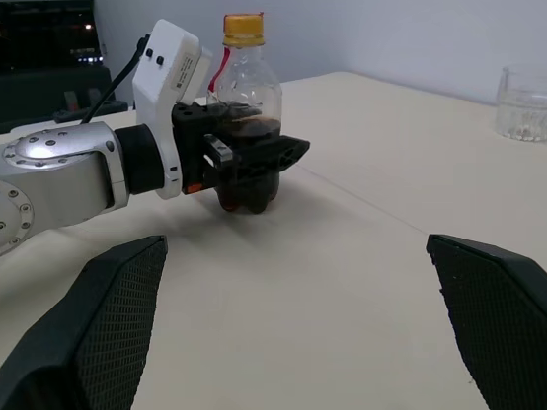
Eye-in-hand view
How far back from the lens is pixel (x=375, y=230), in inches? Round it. around 13 inches
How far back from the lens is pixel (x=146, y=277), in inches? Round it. around 3 inches
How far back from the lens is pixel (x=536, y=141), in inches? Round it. around 19 inches
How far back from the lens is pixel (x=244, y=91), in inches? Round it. around 12 inches
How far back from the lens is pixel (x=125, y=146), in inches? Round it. around 10 inches
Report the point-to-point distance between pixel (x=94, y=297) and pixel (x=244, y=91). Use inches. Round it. around 10 inches
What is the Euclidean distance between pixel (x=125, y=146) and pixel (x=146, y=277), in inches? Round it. around 8 inches
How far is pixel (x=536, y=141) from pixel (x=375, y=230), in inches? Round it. around 12 inches
